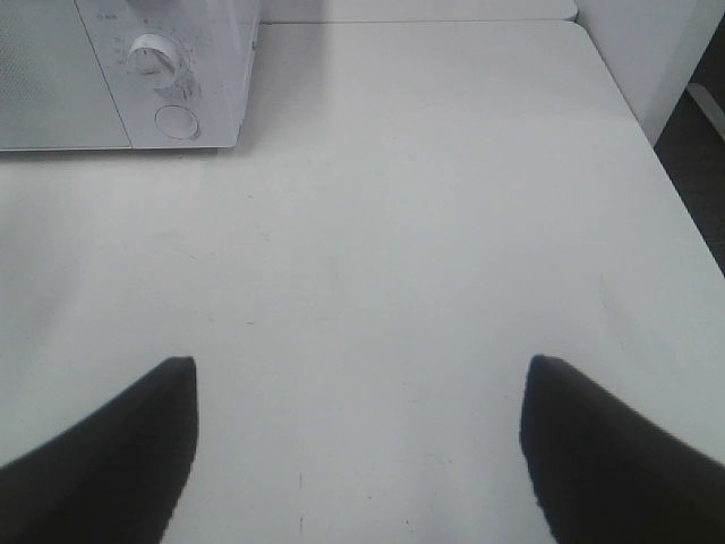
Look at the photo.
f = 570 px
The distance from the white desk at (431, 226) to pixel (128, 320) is 246 mm.
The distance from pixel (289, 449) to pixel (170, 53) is 297 mm.
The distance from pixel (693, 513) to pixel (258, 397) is 336 mm.
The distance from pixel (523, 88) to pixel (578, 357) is 321 mm.
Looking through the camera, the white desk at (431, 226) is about 475 mm away.
